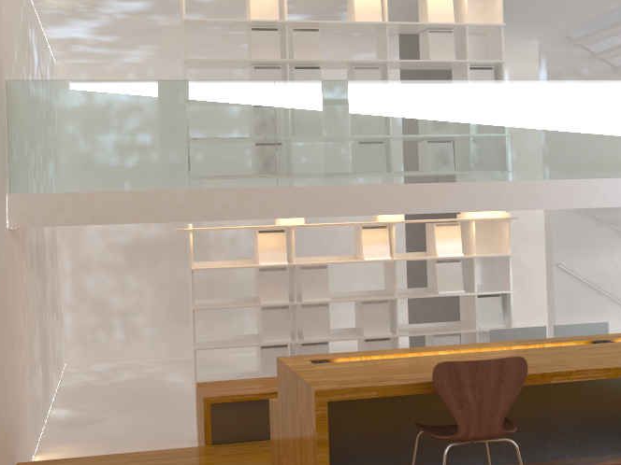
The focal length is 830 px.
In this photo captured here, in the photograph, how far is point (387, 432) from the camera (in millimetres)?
3996

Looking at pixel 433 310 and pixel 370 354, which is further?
pixel 433 310

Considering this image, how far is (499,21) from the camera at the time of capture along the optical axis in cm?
747

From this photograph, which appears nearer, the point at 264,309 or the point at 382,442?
the point at 382,442

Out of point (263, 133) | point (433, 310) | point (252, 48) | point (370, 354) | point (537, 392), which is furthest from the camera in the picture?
point (433, 310)

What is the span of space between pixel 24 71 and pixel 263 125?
2.27 m

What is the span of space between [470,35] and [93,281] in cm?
578

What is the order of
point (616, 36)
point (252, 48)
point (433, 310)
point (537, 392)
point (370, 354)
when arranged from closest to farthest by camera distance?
point (370, 354), point (537, 392), point (252, 48), point (433, 310), point (616, 36)

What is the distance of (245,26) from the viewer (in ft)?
23.2

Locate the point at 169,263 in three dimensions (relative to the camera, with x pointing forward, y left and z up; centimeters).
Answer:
(1091, 186, -41)

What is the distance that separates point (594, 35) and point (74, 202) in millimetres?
6633

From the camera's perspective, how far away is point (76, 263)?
10.6 m

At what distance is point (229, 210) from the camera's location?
18.7ft

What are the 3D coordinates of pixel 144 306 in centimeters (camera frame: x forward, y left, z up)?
(1084, 218, -97)

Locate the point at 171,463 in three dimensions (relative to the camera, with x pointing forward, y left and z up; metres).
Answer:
(5.36, 0.89, -1.49)

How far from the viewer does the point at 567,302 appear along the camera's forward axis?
1008cm

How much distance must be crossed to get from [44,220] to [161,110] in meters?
1.09

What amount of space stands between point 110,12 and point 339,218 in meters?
4.57

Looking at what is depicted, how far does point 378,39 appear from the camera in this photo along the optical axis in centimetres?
746

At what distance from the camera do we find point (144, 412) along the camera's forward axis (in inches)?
313

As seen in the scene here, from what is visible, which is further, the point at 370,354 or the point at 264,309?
the point at 264,309

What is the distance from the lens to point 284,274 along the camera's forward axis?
7.11 meters

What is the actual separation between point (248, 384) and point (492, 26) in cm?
386
